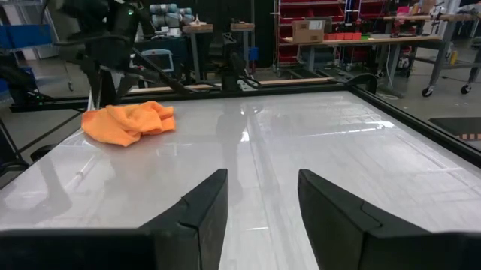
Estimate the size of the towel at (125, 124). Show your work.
Actual size ≈ 18.0 cm
Endpoints: (83, 129), (173, 120)
Size in the image = sqrt((173 - 83)^2 + (129 - 120)^2) = 90 px
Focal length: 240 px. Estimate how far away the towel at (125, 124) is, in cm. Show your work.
Distance = focal length * actual size / size in the image = 240 * 18.0 / 90 = 48.0 cm
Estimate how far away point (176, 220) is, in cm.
6.1
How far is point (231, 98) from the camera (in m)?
0.735
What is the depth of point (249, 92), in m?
0.746
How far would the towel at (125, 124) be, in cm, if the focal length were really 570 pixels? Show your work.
Distance = focal length * actual size / size in the image = 570 * 18.0 / 90 = 114.0 cm
